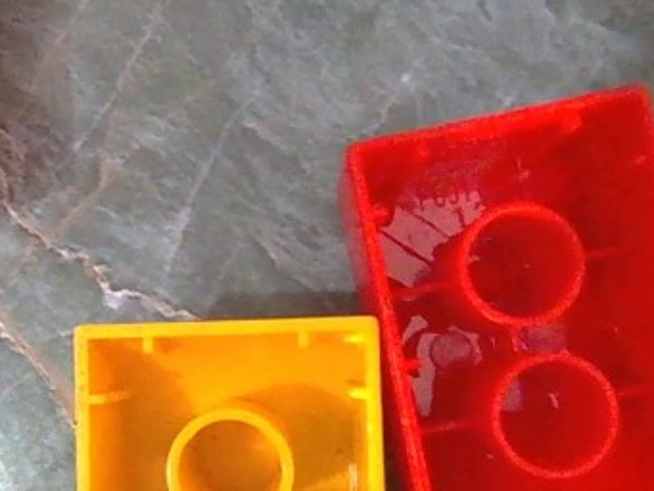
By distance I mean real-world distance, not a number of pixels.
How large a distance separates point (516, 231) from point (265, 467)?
39mm

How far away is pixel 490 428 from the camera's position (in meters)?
0.08

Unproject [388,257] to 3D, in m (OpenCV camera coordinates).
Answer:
(0.008, 0.002, 0.098)

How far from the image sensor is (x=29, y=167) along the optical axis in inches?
4.05

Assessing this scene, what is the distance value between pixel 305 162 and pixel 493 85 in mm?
27

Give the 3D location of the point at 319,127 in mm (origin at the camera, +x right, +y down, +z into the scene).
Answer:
(-1, -16, 105)

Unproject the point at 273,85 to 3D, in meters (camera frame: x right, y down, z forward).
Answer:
(-0.008, -0.022, 0.106)

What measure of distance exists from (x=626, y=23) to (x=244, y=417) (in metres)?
0.07

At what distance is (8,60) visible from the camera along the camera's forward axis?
0.10 metres

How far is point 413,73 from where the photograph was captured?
107 mm

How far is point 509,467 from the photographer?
0.265ft

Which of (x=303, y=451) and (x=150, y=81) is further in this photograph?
(x=150, y=81)

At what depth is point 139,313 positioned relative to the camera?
0.329 ft

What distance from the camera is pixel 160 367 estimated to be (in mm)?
84

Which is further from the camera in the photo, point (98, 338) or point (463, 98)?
point (463, 98)

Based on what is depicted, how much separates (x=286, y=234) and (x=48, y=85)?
4.0cm

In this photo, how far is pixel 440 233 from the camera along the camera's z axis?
99mm

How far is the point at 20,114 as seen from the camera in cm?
10.4

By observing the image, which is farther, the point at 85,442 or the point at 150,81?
the point at 150,81

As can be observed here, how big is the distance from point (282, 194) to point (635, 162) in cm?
4.3
